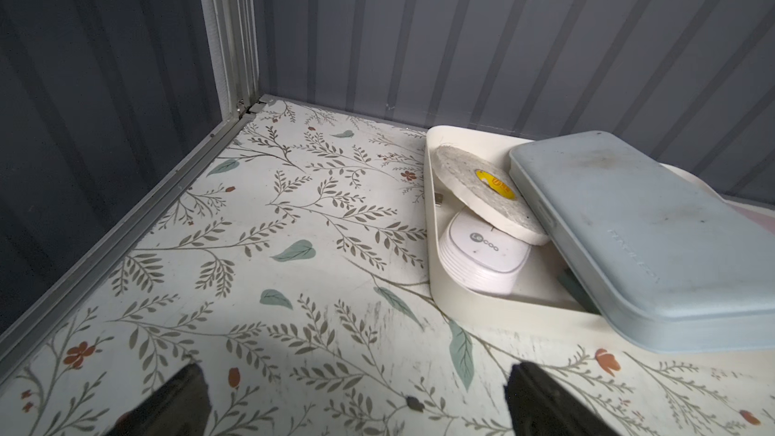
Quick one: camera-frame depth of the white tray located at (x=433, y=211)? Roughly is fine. 0.22 m
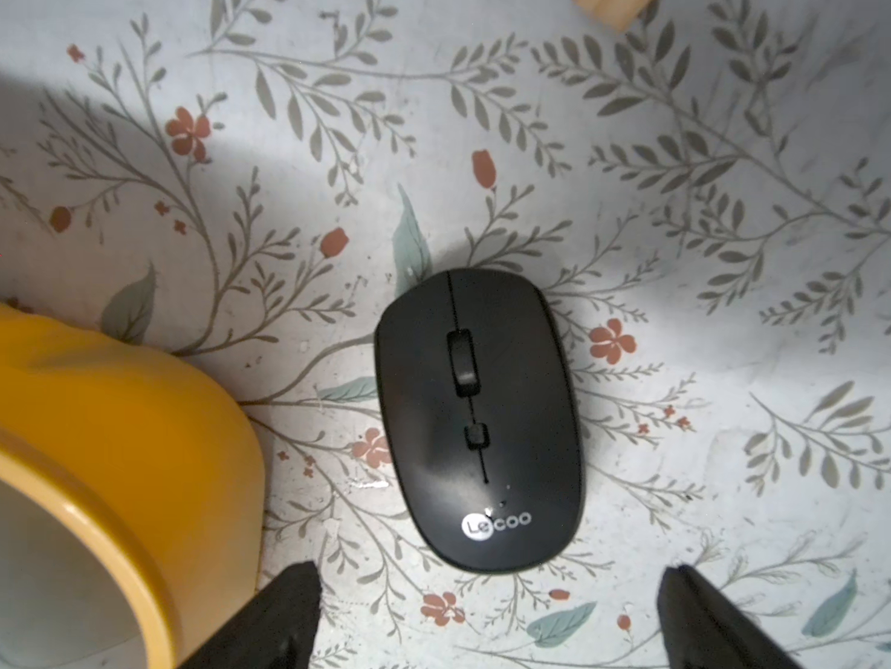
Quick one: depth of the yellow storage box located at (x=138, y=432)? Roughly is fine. 0.11 m
